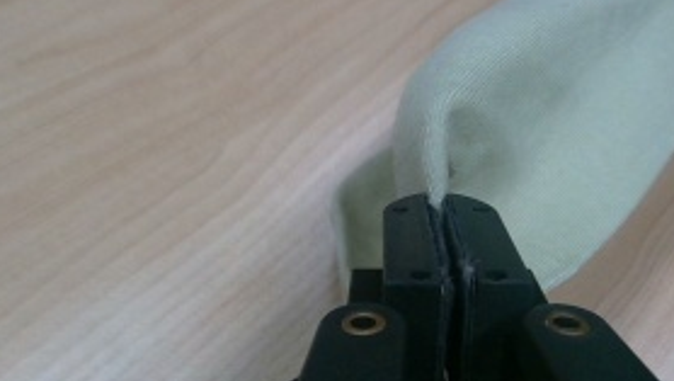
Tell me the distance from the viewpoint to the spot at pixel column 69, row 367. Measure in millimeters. 167mm
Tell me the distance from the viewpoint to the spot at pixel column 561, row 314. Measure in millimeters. 71mm
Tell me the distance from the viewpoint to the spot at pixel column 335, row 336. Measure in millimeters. 70mm
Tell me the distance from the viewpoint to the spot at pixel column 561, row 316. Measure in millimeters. 71mm
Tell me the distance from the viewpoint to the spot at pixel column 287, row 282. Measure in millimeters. 183mm
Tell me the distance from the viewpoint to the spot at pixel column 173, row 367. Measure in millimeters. 166mm
